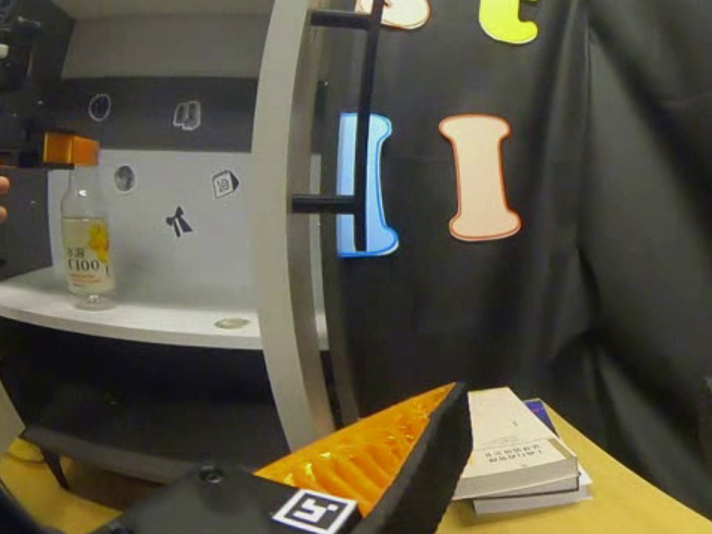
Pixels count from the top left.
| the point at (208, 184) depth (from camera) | 65.6 centimeters |
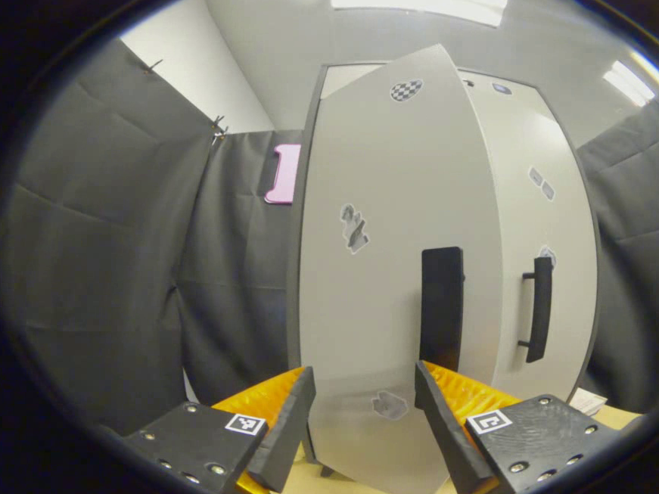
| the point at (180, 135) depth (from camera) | 83.9 centimeters |
